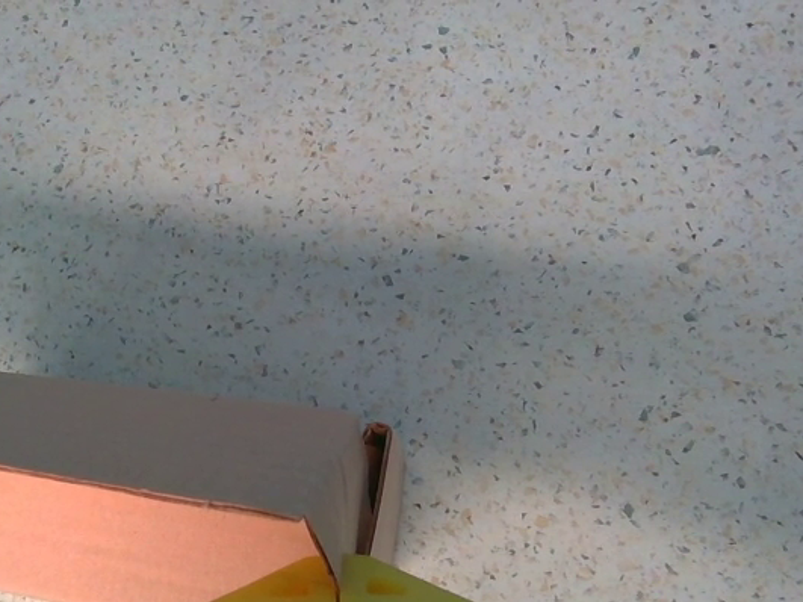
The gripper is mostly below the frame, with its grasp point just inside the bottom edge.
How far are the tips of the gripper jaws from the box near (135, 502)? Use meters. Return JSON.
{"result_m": 0.035}
